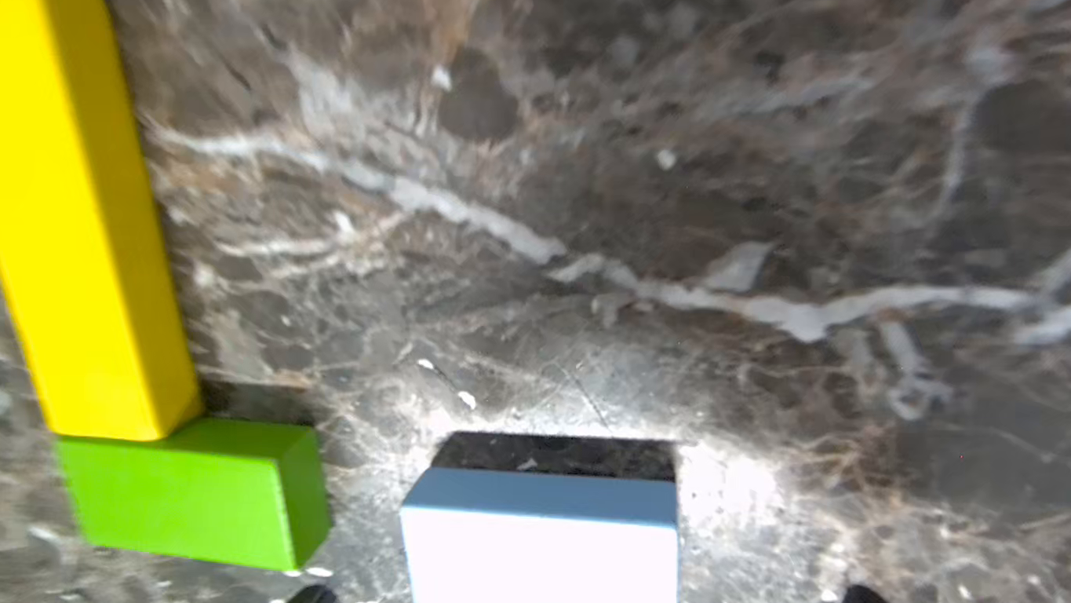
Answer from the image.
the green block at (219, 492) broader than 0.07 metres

No

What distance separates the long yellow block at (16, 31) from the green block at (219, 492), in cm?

9.3 centimetres

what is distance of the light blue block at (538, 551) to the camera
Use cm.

11.0 centimetres

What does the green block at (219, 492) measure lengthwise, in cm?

6.2 centimetres

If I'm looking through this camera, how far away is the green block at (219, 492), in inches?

4.7 inches

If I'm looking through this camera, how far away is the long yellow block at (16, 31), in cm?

9.8 centimetres

